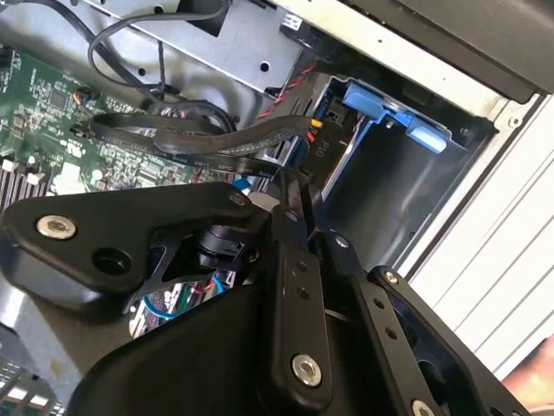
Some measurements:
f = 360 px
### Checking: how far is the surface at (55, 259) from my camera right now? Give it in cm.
About 7cm from the camera.

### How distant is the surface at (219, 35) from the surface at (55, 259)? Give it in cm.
About 16cm.

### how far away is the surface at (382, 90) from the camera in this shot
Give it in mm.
Somewhere near 151mm.

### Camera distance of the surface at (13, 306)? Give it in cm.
Approximately 7cm.

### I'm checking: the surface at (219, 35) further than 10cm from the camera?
Yes

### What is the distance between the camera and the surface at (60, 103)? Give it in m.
About 0.29m.

